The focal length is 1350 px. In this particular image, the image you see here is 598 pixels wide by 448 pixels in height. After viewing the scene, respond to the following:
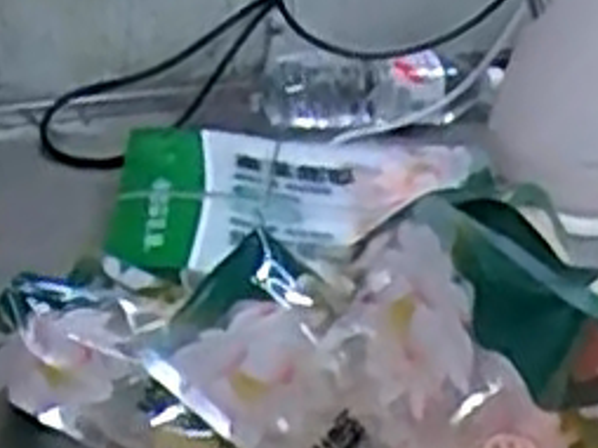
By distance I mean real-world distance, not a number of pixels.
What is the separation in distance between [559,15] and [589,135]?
0.337 feet

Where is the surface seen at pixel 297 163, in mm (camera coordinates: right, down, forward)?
(-1, -49, 1113)

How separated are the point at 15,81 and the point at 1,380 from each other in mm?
391

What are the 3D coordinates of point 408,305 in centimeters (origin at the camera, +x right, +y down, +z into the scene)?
(5.5, 4.1, 68.6)

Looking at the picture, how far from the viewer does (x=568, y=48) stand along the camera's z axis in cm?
109.9

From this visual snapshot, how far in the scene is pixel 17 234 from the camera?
1134 millimetres

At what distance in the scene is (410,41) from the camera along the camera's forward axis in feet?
4.307

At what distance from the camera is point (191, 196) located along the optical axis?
40.89 inches

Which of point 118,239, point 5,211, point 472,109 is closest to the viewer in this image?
point 118,239

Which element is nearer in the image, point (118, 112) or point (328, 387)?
point (328, 387)

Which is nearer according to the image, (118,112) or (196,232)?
(196,232)

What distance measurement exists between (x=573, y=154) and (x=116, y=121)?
41.8 cm

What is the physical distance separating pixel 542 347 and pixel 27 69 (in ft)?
2.171

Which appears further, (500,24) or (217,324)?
(500,24)

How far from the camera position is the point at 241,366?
2.440 ft

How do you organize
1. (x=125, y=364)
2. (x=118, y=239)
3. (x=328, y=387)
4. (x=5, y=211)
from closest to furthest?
(x=328, y=387)
(x=125, y=364)
(x=118, y=239)
(x=5, y=211)

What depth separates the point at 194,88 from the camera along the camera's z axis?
4.113 ft

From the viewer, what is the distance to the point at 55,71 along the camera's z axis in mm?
1177

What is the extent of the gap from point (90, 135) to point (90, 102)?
30 millimetres

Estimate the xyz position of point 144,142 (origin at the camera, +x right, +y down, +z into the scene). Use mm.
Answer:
(-128, -68, 1120)

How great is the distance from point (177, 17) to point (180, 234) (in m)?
0.287

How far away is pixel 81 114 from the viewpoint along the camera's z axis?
121.0 cm

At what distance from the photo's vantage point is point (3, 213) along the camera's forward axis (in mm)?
1125
